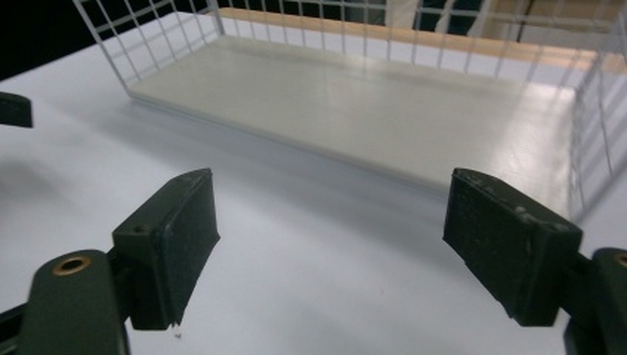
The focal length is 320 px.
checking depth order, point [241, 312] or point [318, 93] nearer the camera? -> Point [241, 312].
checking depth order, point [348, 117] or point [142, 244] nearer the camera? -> Point [142, 244].
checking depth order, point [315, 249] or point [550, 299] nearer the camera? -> Point [550, 299].
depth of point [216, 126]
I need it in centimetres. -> 29.3 centimetres.
